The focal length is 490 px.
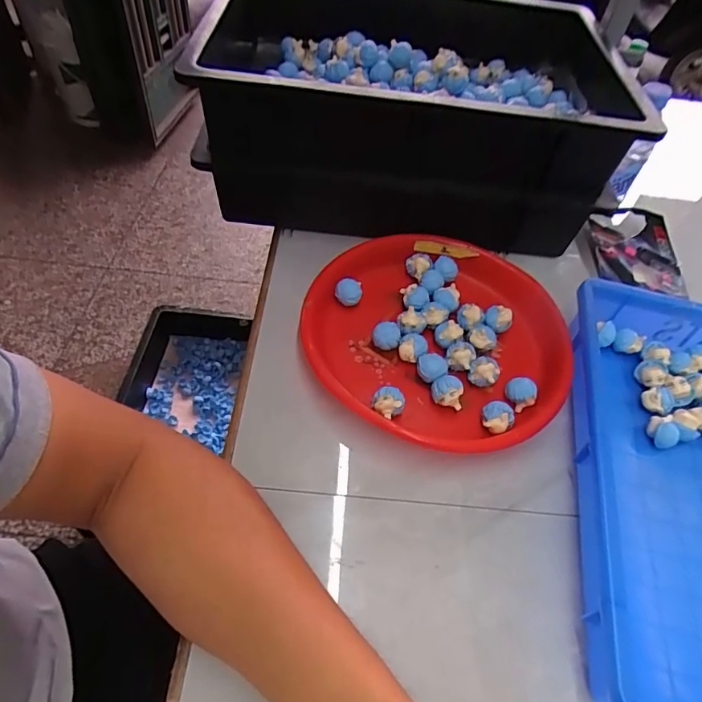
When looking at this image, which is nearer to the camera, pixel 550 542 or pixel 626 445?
pixel 550 542

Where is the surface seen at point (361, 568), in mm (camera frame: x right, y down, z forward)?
(8, 161, 362)

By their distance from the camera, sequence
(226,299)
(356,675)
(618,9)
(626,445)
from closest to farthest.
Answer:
(356,675) < (626,445) < (618,9) < (226,299)

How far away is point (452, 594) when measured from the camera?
1.164 feet

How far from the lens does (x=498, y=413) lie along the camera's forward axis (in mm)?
422

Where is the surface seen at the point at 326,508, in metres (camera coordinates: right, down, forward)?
(-0.019, 0.124, 0.384)

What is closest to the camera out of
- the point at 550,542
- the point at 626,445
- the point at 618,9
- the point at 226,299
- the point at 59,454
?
the point at 59,454

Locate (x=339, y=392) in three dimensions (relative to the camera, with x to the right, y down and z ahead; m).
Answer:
(-0.010, 0.035, 0.415)

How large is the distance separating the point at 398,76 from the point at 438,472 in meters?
0.45

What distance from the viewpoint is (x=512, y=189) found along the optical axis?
499 mm

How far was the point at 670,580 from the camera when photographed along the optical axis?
37.6cm

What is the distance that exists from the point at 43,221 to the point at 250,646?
1.66m

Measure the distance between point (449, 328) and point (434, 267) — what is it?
87mm

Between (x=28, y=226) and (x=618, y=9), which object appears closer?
(x=618, y=9)

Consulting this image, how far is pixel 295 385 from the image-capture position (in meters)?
0.45

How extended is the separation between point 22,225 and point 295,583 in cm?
168.8

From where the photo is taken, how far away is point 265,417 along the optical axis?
43.0 centimetres

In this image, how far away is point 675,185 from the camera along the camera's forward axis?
40.18 inches

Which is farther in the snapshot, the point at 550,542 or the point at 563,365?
the point at 563,365

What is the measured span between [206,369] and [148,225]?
0.61 meters

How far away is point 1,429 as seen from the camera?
0.850 feet

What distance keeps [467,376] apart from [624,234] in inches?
12.41

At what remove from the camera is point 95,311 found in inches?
53.37
